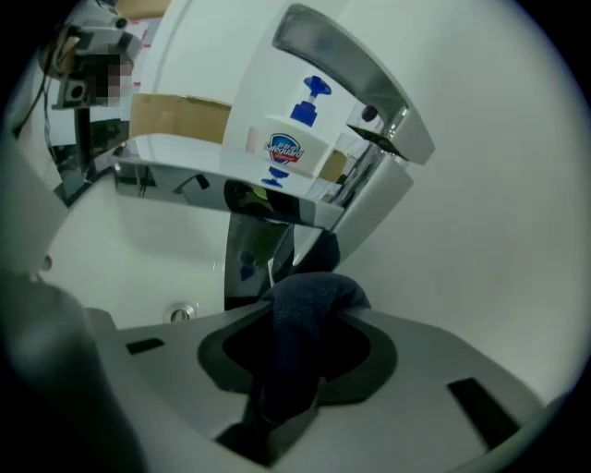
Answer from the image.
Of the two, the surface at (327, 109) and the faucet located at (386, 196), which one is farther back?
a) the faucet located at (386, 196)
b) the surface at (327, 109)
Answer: b
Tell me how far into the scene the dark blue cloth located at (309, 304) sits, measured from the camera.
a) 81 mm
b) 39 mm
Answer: a
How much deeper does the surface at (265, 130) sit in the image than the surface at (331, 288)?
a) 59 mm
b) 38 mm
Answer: a
